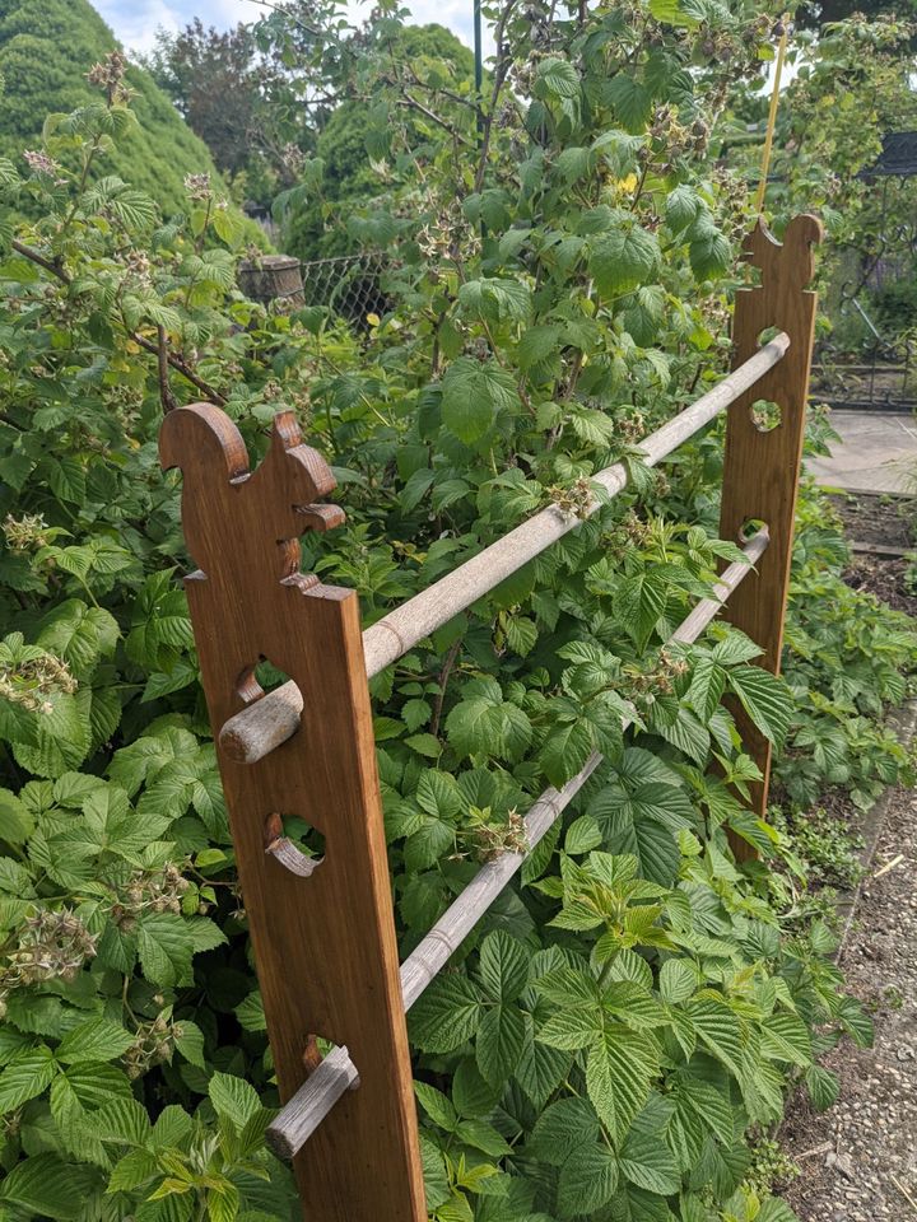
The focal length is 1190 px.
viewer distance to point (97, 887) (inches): 42.9
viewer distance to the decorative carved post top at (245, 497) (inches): 31.5
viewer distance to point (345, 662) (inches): 31.7
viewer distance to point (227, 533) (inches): 32.3
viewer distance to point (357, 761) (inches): 33.0
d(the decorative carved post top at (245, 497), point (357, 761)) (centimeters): 20.0
